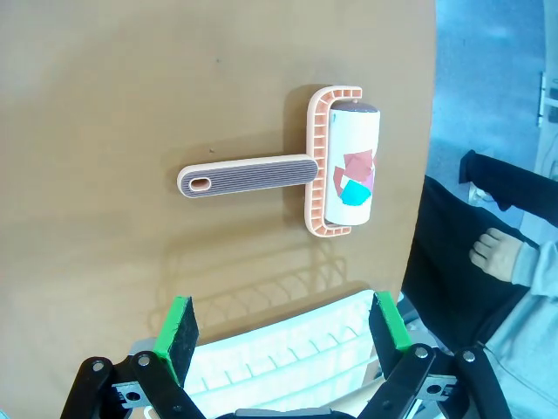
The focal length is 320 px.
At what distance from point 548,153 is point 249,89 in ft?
11.722

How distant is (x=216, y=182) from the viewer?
0.237 m

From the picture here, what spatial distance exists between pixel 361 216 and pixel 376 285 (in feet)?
0.543

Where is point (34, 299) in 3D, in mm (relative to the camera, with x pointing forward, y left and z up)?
(222, 225, -78)

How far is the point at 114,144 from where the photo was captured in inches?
8.38

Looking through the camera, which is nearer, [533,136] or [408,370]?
[408,370]

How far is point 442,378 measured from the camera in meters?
0.088

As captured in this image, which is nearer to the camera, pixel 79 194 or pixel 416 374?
pixel 416 374

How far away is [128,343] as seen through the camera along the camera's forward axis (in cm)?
28.2

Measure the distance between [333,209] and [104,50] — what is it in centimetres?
23.0

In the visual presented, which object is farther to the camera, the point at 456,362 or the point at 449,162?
the point at 449,162

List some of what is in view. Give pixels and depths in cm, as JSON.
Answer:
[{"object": "dish rack", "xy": [288, 358], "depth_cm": 38.8}, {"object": "lint roller", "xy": [301, 179], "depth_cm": 26.1}]

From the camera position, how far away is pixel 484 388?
0.243 ft

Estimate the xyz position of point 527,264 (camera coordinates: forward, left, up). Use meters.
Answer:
(0.488, -0.498, -0.100)

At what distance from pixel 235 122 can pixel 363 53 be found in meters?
0.141

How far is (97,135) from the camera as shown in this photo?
0.204m

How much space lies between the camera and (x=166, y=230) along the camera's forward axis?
0.842 feet

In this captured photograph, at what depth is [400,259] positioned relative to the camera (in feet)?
1.335
